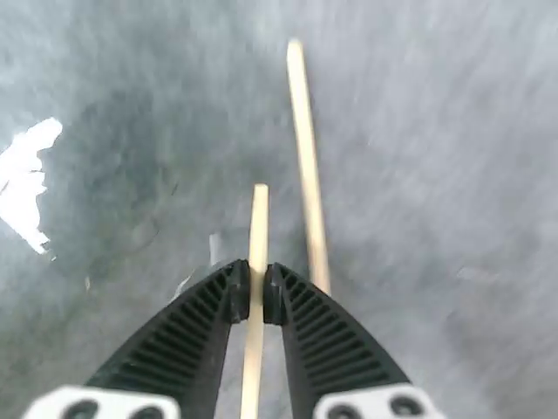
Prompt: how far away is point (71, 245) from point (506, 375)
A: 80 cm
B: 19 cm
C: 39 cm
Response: B: 19 cm

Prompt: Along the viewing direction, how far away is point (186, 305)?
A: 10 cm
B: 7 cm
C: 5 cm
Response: A: 10 cm

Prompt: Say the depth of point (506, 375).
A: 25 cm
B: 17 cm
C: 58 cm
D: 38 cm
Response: B: 17 cm

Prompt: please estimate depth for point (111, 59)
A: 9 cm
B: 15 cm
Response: B: 15 cm

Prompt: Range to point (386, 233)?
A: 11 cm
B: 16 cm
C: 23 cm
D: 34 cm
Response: B: 16 cm

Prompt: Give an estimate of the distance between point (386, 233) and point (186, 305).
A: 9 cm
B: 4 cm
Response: A: 9 cm

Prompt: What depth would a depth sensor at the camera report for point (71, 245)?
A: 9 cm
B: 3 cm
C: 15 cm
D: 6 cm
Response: C: 15 cm

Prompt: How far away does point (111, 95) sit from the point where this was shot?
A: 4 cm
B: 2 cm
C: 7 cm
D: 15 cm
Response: D: 15 cm

